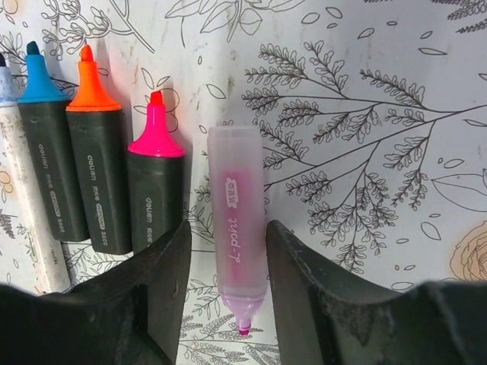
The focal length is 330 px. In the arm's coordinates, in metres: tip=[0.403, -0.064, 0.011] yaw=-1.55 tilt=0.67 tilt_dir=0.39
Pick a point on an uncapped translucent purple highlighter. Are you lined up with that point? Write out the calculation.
Uncapped translucent purple highlighter: at (237, 189)
Where the gripper would land if it went straight down: (228, 226)
Error right in the picture ≈ 0.005 m
Error up in the picture ≈ 0.019 m
Picture right, in the arm's axes = (cos(yaw), sin(yaw)) = (cos(-1.55), sin(-1.55)) = (0.021, -1.000)
Picture up, in the arm's axes = (-sin(yaw), cos(yaw)) = (1.000, 0.021)
Move = error right * picture right + error up * picture up = 0.005 * (0.021, -1.000) + 0.019 * (1.000, 0.021) = (0.019, -0.005) m
Target = tip + move = (0.403, -0.064) + (0.019, -0.005) = (0.422, -0.069) m
Length of the move = sqrt(0.019^2 + (-0.005)^2) = 0.01965 m
Lined up (within 0.02 m)? 0.01965 < 0.02, so yes
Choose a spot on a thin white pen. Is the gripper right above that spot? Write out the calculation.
Thin white pen: at (26, 182)
Where the gripper would land if it went straight down: (228, 226)
Error right in the picture ≈ -0.109 m
Error up in the picture ≈ 0.015 m
Picture right, in the arm's axes = (cos(yaw), sin(yaw)) = (cos(-1.55), sin(-1.55)) = (0.021, -1.000)
Picture up, in the arm's axes = (-sin(yaw), cos(yaw)) = (1.000, 0.021)
Move = error right * picture right + error up * picture up = -0.109 * (0.021, -1.000) + 0.015 * (1.000, 0.021) = (0.013, 0.109) m
Target = tip + move = (0.403, -0.064) + (0.013, 0.109) = (0.416, 0.045) m
Length of the move = sqrt(0.013^2 + 0.109^2) = 0.110 m
Lined up (within 0.02 m)? 0.110 >= 0.02, so no
